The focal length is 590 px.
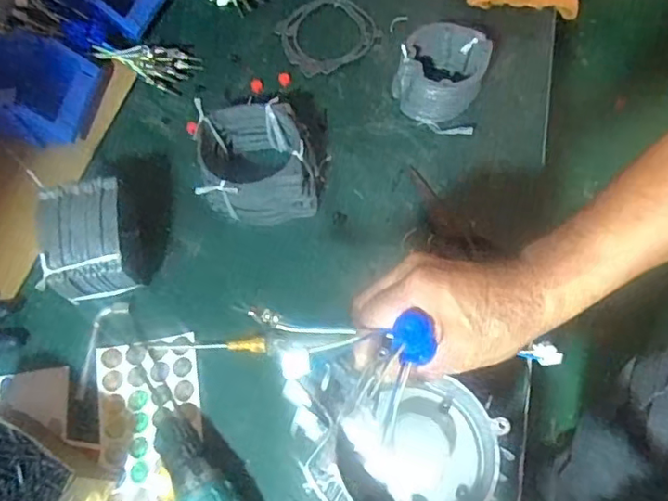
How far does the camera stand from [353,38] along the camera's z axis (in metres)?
0.806

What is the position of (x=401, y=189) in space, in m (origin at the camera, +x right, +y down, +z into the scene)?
(0.081, -0.073, 0.707)

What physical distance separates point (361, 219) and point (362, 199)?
0.026 m

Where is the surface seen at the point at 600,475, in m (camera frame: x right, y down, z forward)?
(0.406, 0.342, 0.892)

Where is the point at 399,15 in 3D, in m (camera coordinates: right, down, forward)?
(0.093, -0.333, 0.831)

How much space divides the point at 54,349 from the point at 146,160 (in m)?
0.253

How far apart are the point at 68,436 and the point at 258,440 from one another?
0.194 m

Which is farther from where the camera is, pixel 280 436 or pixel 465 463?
pixel 280 436

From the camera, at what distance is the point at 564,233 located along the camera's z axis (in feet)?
1.264

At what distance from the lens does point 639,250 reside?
361 mm

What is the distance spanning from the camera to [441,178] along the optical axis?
70.7 cm

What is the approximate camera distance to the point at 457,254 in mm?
679

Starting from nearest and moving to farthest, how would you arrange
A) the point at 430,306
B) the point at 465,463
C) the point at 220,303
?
the point at 430,306, the point at 465,463, the point at 220,303

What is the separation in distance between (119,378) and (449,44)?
1.820 ft

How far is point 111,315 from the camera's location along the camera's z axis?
646mm

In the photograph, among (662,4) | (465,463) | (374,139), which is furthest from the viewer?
(662,4)

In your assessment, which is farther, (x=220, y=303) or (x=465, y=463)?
(x=220, y=303)

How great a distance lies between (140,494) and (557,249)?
45.3 centimetres

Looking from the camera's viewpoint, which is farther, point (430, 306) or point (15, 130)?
point (15, 130)

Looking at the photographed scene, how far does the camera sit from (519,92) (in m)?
0.769

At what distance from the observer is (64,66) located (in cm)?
71.3

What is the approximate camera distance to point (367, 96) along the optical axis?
0.769 m

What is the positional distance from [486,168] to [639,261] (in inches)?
14.30
